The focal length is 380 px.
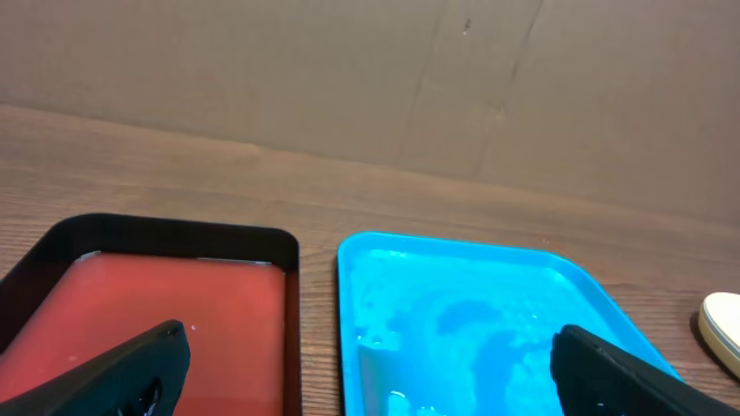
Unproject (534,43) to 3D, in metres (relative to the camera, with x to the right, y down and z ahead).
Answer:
(0.247, -0.252, 0.565)

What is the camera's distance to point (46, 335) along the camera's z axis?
0.25 m

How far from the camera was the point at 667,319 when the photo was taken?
433mm

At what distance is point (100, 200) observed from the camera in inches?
15.33

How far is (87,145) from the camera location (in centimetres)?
48.0

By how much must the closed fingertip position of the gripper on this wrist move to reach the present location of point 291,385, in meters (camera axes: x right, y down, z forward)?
(-0.052, 0.083, 0.153)

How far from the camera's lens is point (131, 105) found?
1.795ft

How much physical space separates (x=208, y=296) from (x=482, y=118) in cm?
49.2

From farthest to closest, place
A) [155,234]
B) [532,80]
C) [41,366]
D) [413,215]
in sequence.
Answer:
1. [532,80]
2. [413,215]
3. [155,234]
4. [41,366]

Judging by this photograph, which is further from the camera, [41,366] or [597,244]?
[597,244]

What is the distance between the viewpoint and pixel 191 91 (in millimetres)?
547

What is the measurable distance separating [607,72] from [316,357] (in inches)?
24.43

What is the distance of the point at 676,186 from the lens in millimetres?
716

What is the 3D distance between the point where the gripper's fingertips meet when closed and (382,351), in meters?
0.22

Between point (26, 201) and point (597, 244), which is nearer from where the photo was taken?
point (26, 201)

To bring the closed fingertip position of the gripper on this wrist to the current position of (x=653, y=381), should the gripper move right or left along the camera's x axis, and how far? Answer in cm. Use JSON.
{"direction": "right", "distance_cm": 5.0}

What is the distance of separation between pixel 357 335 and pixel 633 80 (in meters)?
0.62

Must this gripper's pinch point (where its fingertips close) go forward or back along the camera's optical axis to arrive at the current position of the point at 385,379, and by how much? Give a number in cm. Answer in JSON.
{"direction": "forward", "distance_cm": 18.7}

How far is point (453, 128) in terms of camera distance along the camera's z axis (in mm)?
617

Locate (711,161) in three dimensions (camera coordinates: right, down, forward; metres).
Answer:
(0.633, -0.090, 0.692)

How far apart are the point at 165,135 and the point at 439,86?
41.9 cm

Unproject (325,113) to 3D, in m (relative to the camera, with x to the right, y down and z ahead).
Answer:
(-0.072, -0.148, 0.583)

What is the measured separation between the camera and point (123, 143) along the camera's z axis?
1.652 ft

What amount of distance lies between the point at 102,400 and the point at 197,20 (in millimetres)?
557

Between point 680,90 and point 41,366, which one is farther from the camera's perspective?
point 680,90

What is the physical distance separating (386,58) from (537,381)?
1.492ft

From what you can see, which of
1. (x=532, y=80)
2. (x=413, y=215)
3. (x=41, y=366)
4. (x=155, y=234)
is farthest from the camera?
(x=532, y=80)
